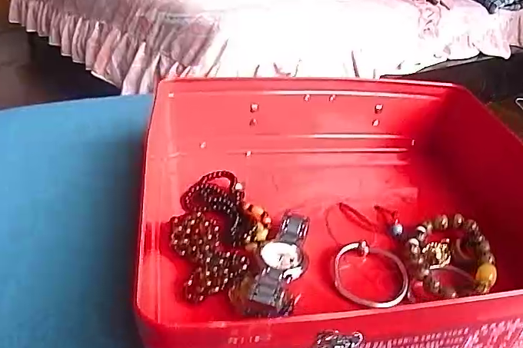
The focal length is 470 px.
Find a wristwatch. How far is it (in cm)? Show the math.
Pixel: (280, 259)
Edge pixels: (258, 261), (303, 272)
Apparent size = sqrt((303 - 258)^2 + (272 - 261)^2) = 46 px
Real size: about 2.6 cm
Distance = focal length * real size / apparent size = 470 * 2.6 / 46 = 26.6 cm
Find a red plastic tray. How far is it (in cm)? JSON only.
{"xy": [310, 144], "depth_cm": 38.2}
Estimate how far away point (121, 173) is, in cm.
33.3
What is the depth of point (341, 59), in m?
1.098
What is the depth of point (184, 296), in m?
0.253
